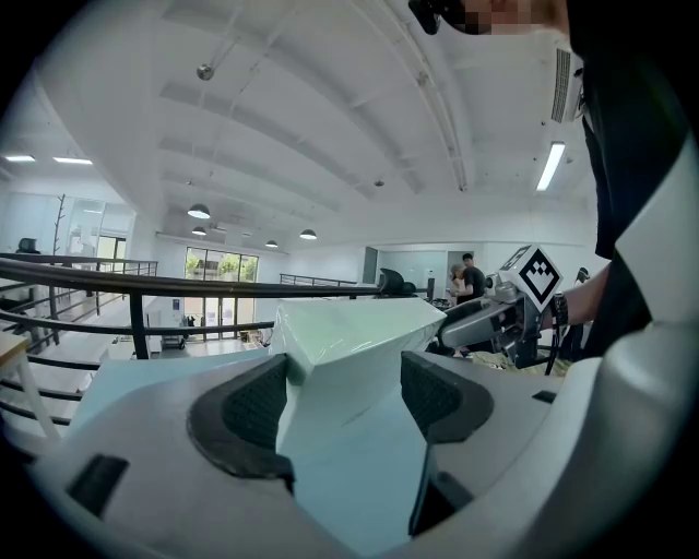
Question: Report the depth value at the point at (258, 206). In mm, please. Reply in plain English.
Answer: The depth of the point at (258, 206) is 4966 millimetres.

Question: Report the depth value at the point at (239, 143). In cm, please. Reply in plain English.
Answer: The point at (239, 143) lies at roughly 252.9 centimetres from the camera.

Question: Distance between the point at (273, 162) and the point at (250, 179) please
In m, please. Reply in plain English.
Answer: The 3D distance between the point at (273, 162) and the point at (250, 179) comes to 0.940 metres.

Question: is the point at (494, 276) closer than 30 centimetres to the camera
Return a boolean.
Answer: true

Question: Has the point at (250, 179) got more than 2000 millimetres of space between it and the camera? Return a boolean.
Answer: true

